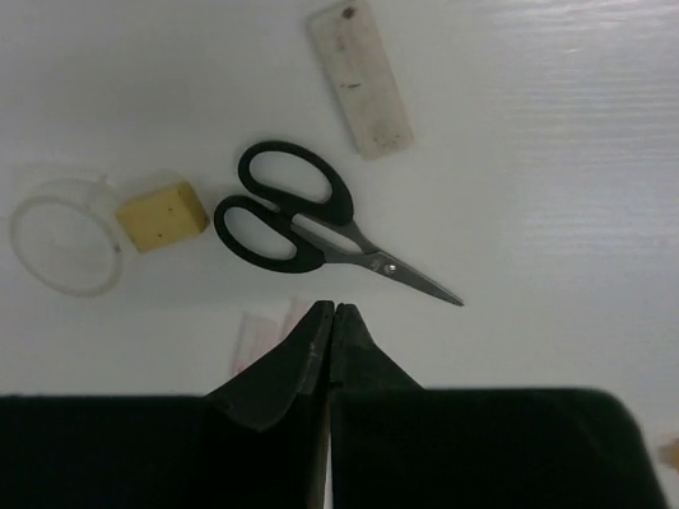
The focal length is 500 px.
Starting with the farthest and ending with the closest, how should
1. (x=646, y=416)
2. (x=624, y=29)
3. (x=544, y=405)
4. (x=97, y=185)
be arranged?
(x=646, y=416) → (x=97, y=185) → (x=624, y=29) → (x=544, y=405)

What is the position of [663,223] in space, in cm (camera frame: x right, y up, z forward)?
(13.1, 1.3, 19.6)

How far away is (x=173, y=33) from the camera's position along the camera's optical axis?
0.19 metres

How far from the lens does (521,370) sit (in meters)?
0.24

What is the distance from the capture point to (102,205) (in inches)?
8.59

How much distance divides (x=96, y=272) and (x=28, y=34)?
4.13 inches

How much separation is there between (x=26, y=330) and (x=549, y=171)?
10.73 inches

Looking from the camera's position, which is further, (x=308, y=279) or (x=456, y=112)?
(x=308, y=279)

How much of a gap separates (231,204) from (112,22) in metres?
0.08

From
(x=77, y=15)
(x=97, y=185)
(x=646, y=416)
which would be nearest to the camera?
(x=77, y=15)

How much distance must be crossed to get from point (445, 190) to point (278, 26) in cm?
8.9

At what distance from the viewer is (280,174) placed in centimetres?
20.8

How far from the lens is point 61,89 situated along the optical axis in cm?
20.3

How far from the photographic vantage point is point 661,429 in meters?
0.25

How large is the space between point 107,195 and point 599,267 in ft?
0.70

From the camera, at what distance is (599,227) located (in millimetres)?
200

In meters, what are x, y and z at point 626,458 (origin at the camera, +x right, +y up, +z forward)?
(0.019, -0.014, 0.032)

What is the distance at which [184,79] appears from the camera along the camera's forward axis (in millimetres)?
194

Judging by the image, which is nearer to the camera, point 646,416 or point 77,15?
point 77,15

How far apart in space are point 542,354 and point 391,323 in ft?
0.24

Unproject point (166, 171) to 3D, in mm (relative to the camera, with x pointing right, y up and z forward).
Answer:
(-74, 36, 214)

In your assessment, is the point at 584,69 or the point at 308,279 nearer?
the point at 584,69

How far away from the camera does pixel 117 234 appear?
225mm
